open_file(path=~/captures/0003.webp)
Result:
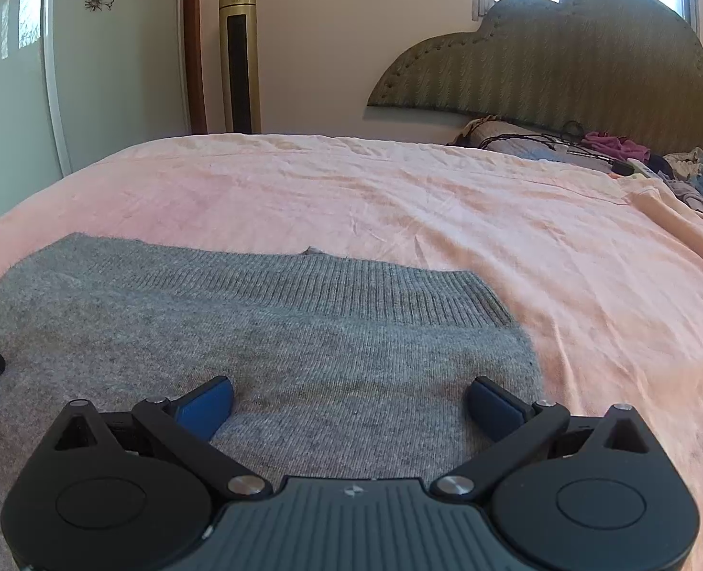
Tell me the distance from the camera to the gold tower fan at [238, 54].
~100.0 cm
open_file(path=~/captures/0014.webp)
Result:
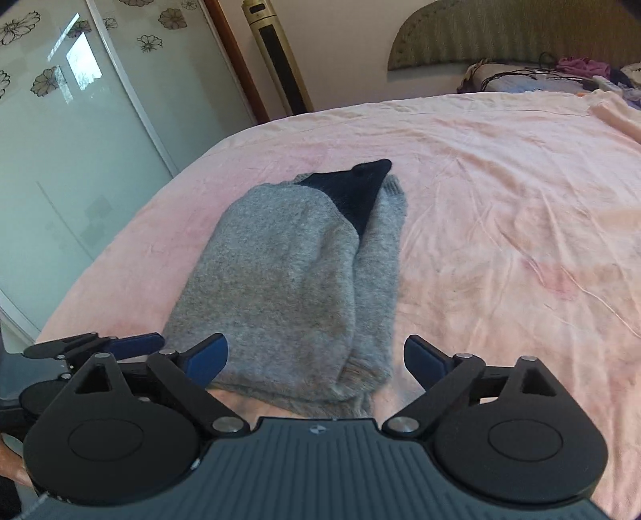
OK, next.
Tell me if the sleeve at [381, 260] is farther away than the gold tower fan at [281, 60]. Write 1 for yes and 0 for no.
0
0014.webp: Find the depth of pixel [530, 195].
~23.9 cm
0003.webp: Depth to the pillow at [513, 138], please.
~86.9 cm
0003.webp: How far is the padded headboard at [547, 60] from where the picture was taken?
~97.7 cm
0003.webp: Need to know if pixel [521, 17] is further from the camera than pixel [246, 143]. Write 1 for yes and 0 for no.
1
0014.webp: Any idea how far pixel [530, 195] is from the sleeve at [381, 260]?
~18.3 cm
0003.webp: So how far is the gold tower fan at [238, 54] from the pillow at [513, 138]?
~93.1 cm
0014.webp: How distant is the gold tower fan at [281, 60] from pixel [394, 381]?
~135.9 cm
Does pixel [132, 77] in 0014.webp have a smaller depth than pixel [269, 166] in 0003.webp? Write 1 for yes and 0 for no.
0
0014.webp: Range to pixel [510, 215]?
~23.4 cm
